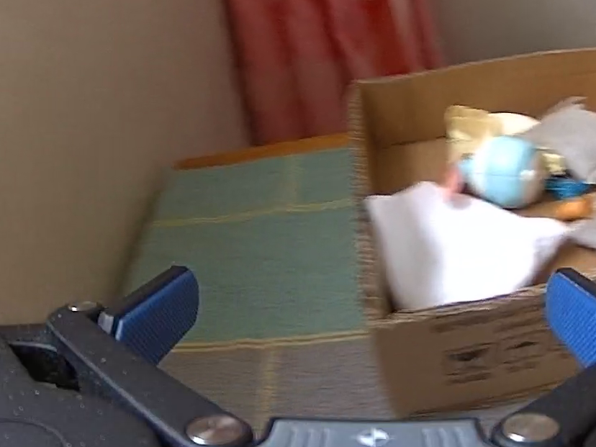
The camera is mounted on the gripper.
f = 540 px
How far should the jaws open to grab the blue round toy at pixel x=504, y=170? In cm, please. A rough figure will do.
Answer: 5 centimeters
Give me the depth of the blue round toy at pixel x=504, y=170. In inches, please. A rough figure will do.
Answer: 13 inches
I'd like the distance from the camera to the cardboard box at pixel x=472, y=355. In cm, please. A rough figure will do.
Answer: 21 centimeters
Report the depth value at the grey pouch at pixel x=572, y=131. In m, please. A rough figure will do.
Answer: 0.37 meters
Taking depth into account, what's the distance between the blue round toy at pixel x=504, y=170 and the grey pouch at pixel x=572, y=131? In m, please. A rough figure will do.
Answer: 0.08 meters
